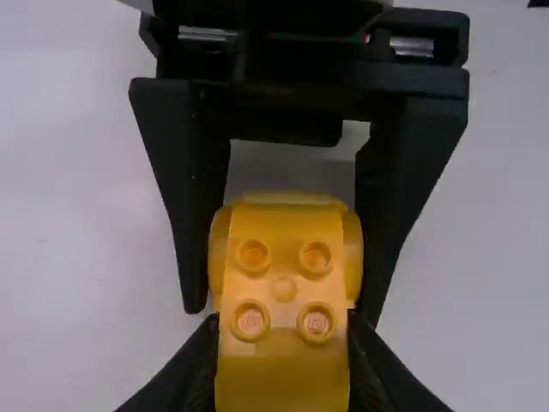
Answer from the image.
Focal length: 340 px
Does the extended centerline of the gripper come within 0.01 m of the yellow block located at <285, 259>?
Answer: no
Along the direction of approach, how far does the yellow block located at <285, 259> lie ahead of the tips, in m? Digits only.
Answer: 0.006
